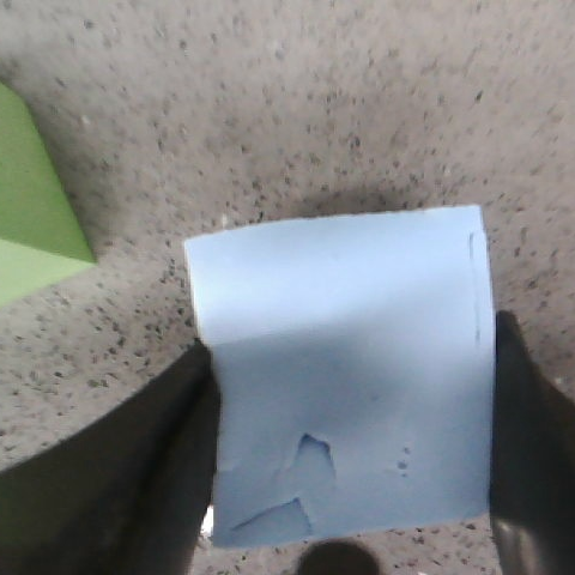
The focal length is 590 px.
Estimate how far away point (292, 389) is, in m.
0.111
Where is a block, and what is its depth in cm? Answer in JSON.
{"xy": [346, 326], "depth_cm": 11.1}
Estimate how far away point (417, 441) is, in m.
0.113
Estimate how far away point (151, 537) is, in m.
0.082
